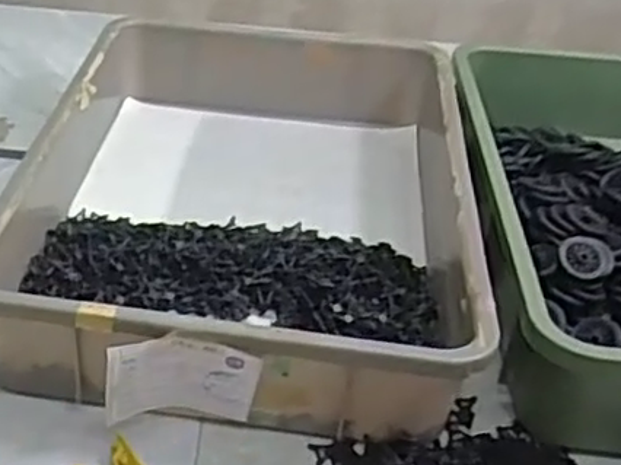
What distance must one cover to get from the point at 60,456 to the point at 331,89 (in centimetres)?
60.7

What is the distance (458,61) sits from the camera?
1004 mm

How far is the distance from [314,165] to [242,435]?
1.350 feet

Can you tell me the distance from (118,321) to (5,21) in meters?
0.786

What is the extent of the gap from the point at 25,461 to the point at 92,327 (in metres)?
0.106

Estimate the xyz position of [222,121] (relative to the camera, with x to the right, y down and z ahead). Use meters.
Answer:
(-0.103, -0.125, 1.031)

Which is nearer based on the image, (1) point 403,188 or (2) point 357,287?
(2) point 357,287

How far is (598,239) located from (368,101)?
0.362 metres

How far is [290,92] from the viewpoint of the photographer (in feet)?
3.564

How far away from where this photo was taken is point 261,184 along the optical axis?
0.934 metres

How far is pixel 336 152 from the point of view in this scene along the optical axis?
1.008 metres

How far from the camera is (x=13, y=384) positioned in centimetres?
63.2

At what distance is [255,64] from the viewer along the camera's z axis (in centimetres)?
107.8

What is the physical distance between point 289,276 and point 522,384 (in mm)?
204

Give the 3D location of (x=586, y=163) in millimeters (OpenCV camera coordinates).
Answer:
(253, -62, 895)

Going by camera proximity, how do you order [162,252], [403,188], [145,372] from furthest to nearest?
[403,188] → [162,252] → [145,372]

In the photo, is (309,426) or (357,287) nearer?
(309,426)

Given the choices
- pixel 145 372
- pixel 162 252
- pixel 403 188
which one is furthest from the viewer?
pixel 403 188

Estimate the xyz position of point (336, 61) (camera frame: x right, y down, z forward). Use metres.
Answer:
(0.025, -0.191, 1.053)

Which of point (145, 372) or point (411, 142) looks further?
point (411, 142)

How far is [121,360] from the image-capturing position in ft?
1.850

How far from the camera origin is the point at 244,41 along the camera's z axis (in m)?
1.070

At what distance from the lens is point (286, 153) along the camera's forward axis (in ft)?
3.267
